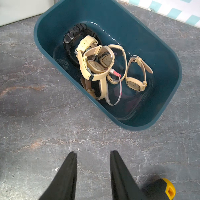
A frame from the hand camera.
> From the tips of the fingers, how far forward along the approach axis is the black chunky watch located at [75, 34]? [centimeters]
Around 16.7 cm forward.
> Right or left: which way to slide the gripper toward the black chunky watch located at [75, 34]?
I'm going with left.
